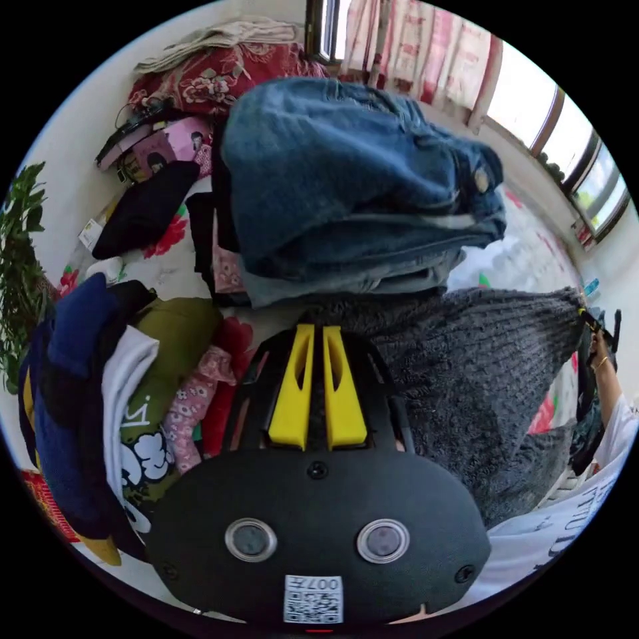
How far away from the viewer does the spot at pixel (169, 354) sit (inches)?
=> The depth is 5.6 inches.
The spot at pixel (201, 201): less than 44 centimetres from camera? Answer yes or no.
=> Yes.
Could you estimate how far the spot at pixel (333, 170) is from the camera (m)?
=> Estimated at 0.086 metres.
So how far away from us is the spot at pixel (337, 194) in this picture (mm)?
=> Around 96 millimetres.
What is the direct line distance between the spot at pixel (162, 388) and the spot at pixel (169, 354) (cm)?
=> Looks like 3.3 centimetres.
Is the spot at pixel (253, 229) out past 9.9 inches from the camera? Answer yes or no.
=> No.
